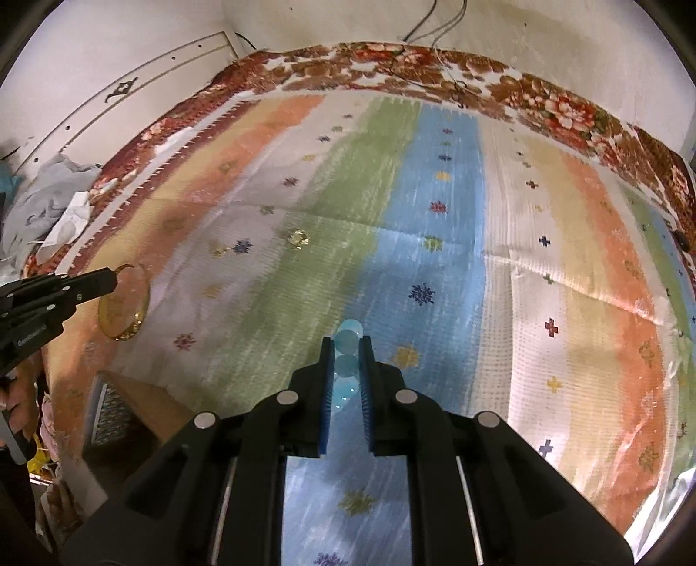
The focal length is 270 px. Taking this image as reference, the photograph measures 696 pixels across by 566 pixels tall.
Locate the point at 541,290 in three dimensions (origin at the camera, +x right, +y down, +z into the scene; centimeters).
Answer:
(20.0, 0.9, 22.3)

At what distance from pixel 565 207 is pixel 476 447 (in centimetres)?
40.9

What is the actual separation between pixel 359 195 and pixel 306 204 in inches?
2.54

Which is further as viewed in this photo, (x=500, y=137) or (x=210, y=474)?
(x=500, y=137)

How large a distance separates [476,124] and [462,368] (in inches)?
19.17

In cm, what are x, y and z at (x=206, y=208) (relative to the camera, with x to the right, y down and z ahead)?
(-19.3, -10.0, 32.0)

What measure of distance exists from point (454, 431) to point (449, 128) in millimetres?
503

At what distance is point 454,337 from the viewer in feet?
0.678

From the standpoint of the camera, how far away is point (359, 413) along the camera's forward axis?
17.9 cm

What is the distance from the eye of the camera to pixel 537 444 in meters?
0.143

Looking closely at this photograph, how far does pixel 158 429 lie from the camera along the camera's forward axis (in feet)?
0.532

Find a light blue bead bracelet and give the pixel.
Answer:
(347, 366)

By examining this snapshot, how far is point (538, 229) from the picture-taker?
10.56 inches

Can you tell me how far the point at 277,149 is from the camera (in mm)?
388

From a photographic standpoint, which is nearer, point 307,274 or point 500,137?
point 307,274

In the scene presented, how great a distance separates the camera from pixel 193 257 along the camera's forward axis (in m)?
0.272

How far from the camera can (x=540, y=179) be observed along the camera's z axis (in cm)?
32.6

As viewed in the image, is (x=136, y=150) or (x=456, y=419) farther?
(x=136, y=150)
